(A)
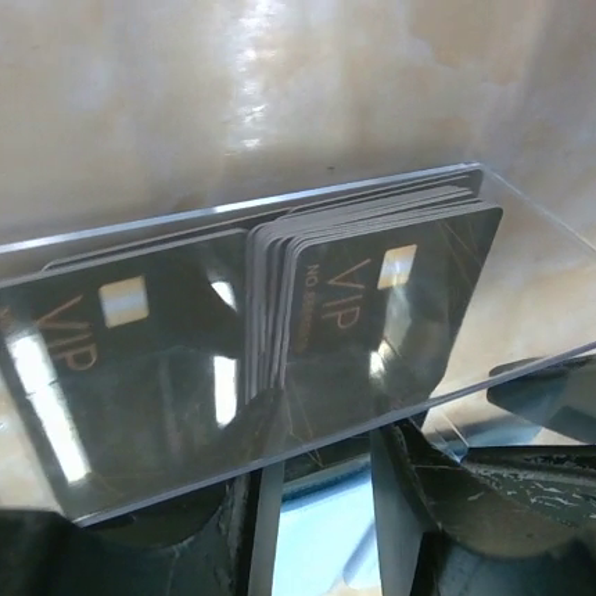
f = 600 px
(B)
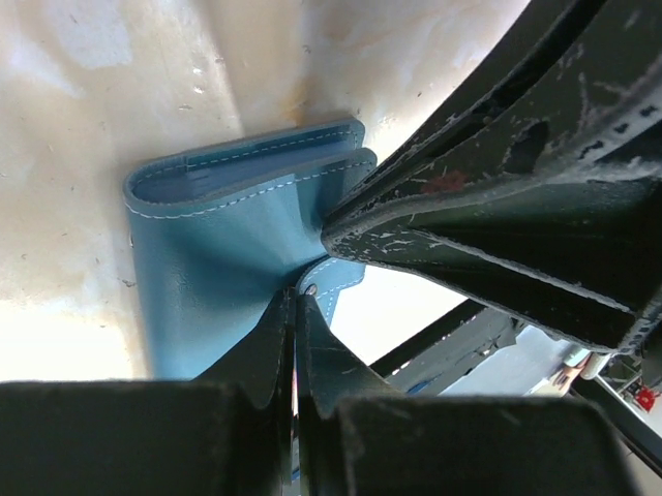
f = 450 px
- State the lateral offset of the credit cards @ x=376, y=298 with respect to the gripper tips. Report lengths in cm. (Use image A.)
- right by 1.3 cm
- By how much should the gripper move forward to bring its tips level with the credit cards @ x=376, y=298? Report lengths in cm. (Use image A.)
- 2.4 cm
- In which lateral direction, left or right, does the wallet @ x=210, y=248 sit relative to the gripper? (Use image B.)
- left
